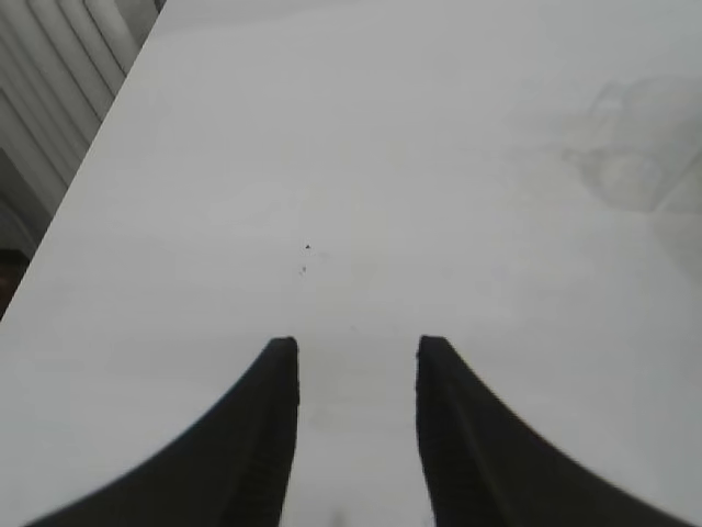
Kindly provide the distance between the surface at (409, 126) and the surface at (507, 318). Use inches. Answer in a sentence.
The 3D distance between the surface at (409, 126) and the surface at (507, 318) comes to 8.0 inches.
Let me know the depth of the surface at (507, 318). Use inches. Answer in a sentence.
The estimated depth of the surface at (507, 318) from the camera is 15.4 inches.
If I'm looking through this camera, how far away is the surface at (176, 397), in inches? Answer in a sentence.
Looking through the camera, the surface at (176, 397) is about 14.7 inches away.
